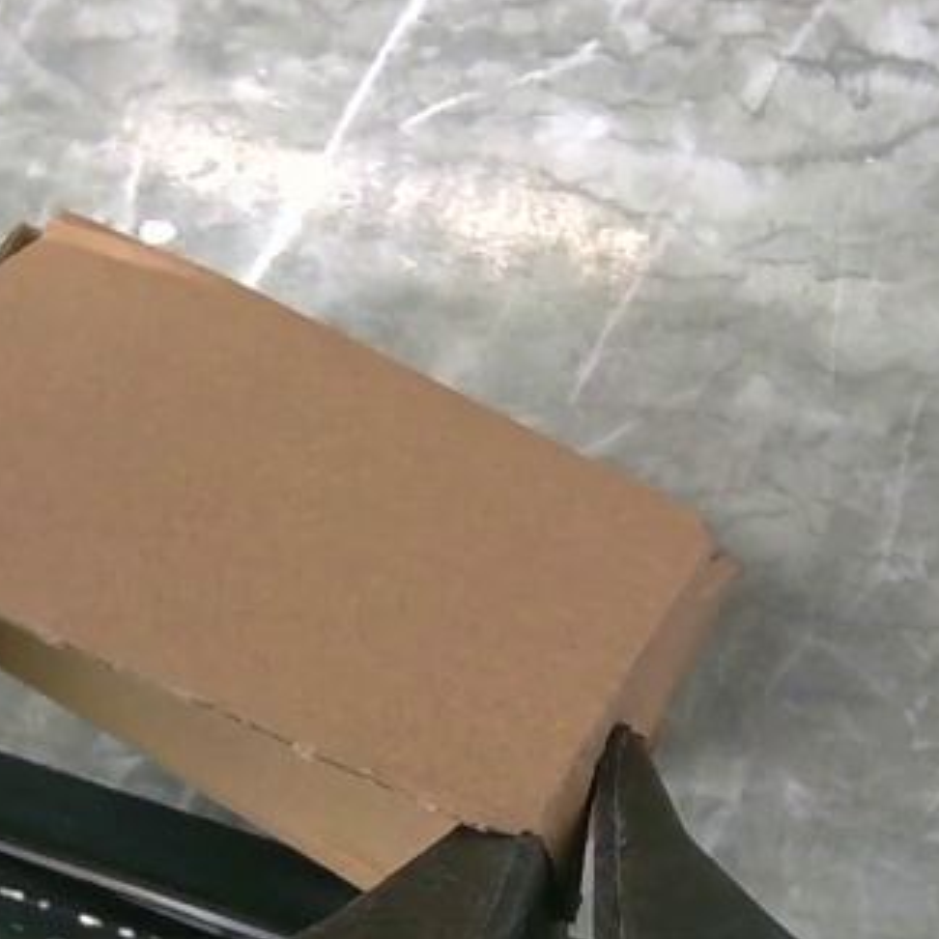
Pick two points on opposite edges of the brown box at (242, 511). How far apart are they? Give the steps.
Physical size ≈ 6.8 cm
Endpoints: (114, 731), (344, 338)
Size in the image = √((344 − 114)² + (731 − 338)²) = 455 px
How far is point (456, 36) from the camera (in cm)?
24.6
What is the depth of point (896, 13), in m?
0.23
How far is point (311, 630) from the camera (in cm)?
12.8
